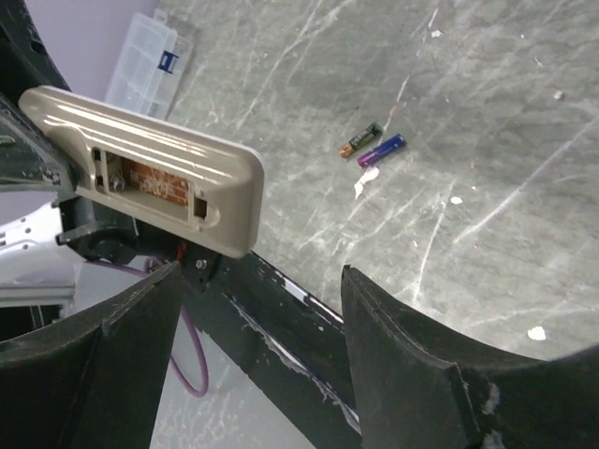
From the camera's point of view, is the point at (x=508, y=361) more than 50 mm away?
Yep.
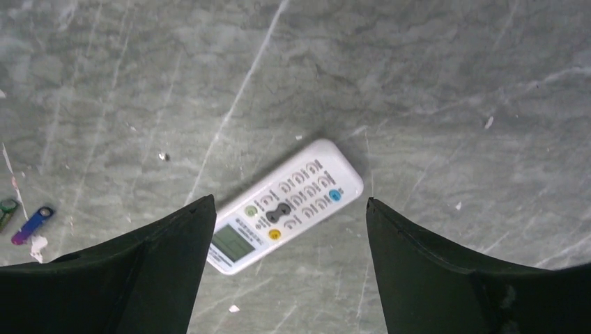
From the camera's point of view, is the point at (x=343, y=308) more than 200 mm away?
Yep.
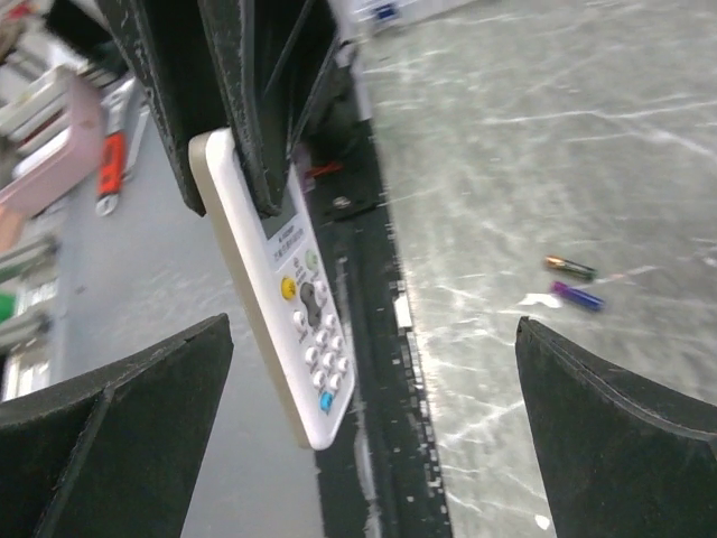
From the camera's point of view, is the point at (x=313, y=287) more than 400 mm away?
Nope.
